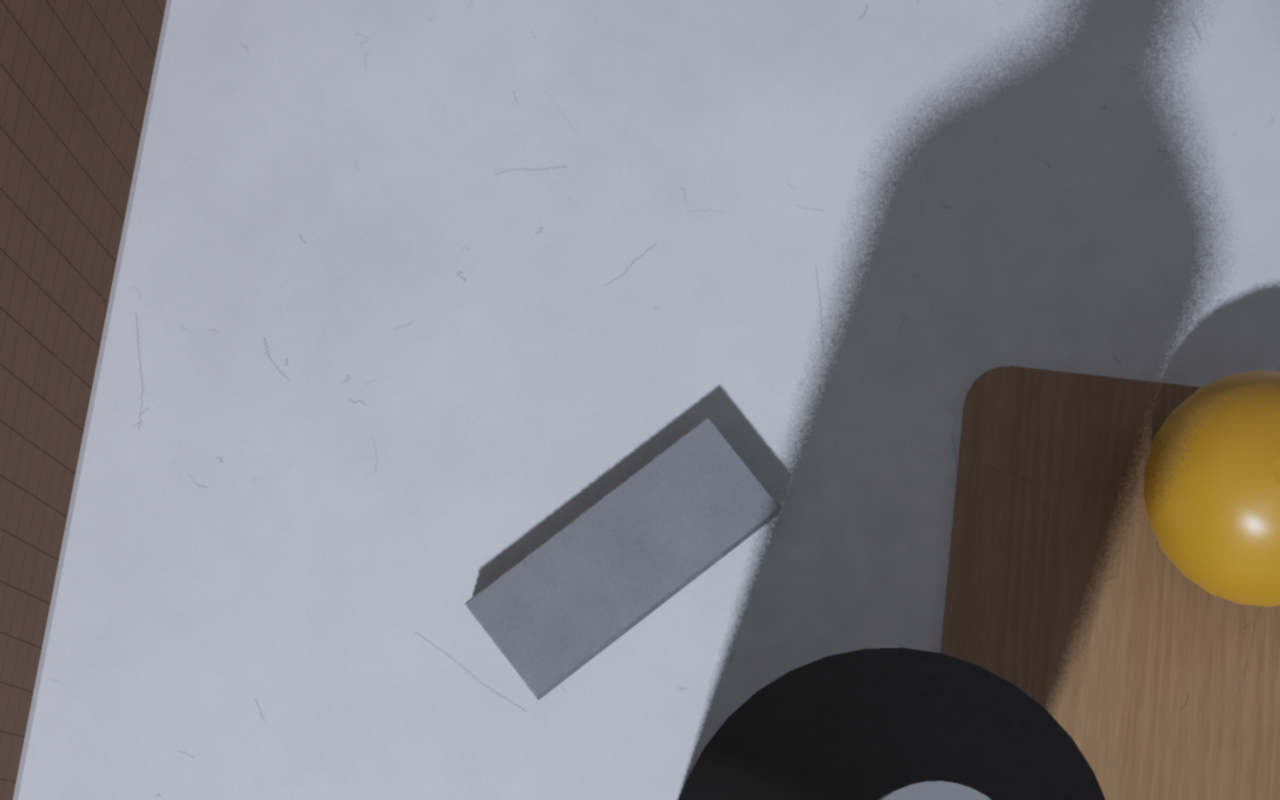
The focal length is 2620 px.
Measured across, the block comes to 3 centimeters.
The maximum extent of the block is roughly 9 centimeters.
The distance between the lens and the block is 74 centimeters.
